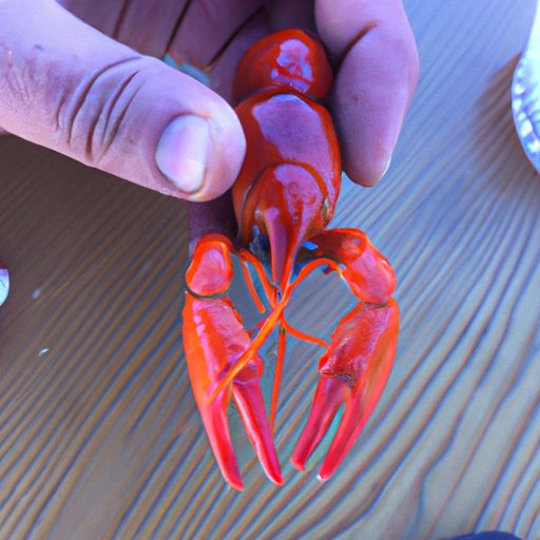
How far does the surface at (115, 235) lie from the point of view of this shot?
[1] 1.148 meters
[2] 0.208 meters
[3] 0.368 meters
[4] 0.650 meters
-> 2
Given the surface at (531, 219) and the crawfish claw at pixel (224, 361), return the one farther from the camera.
[1] the crawfish claw at pixel (224, 361)
[2] the surface at (531, 219)
-> 2
Does the surface at (5, 208) appear closer to the camera than the red crawfish in this picture?
[1] Yes
[2] No
-> 2
Find the distance between the surface at (131, 120) and the camera.
[1] 0.103 meters
[2] 0.152 meters
-> 2
